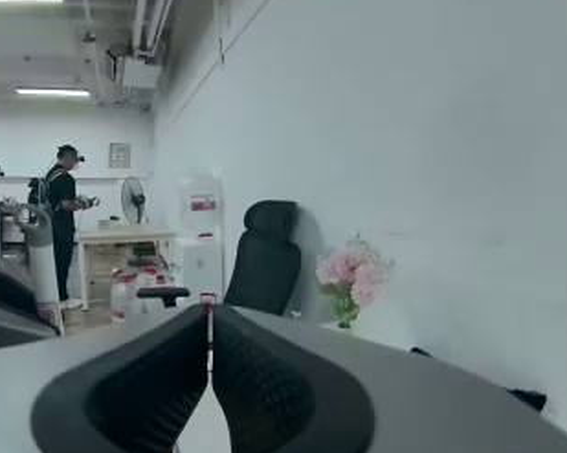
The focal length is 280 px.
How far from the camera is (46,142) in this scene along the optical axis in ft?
13.035

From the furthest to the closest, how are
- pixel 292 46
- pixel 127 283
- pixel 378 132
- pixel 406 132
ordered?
pixel 127 283 > pixel 292 46 > pixel 378 132 > pixel 406 132

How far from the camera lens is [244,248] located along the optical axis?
133.4cm

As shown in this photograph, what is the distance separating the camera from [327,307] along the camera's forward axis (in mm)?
1051

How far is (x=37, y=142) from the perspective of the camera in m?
3.876

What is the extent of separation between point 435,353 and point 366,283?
38.0cm

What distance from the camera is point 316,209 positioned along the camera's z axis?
106.4 centimetres

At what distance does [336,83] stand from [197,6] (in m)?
2.331

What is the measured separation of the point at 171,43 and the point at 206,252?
322.2 cm

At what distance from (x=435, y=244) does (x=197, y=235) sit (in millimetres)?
1542

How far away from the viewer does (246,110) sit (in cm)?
147.6

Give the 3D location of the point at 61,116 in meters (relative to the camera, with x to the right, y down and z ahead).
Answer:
(-4.302, -2.060, 4.008)

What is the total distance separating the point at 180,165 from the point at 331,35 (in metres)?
2.507

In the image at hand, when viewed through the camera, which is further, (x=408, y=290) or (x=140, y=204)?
(x=140, y=204)

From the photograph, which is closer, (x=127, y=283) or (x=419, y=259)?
(x=419, y=259)

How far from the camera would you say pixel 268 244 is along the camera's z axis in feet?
3.802

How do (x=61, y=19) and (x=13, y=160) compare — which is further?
(x=13, y=160)

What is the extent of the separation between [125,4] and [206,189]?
9.016 ft

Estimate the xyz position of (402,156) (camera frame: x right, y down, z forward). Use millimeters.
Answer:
(325, -176, 731)

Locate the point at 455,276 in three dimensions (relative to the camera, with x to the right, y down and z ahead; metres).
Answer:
(0.407, 0.125, 0.643)

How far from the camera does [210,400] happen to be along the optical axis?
1.799 ft

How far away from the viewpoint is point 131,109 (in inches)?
184.57

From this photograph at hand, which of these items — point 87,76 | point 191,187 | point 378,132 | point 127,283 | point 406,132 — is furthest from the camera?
point 87,76
